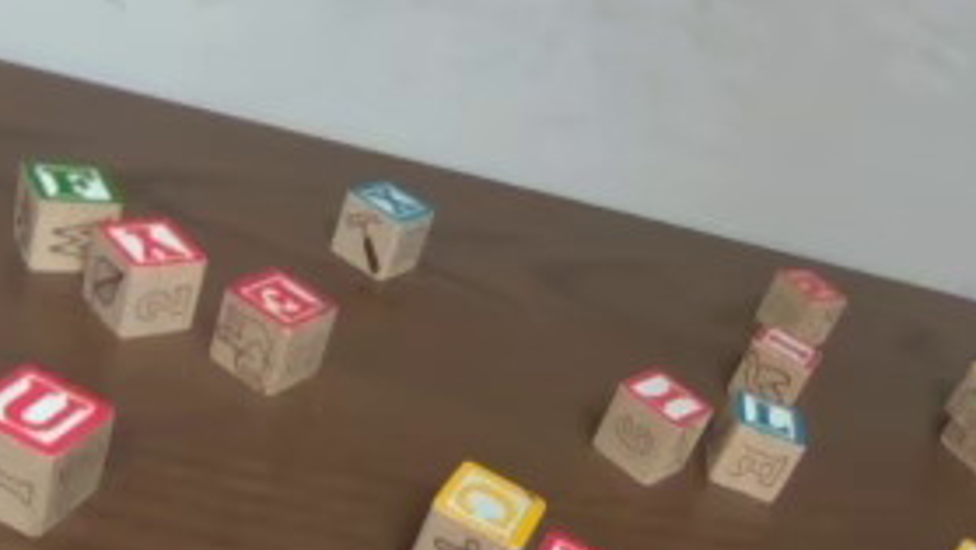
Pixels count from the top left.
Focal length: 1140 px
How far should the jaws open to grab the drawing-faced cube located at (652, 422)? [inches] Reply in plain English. The width across the drawing-faced cube located at (652, 422) works out to 1.4 inches.
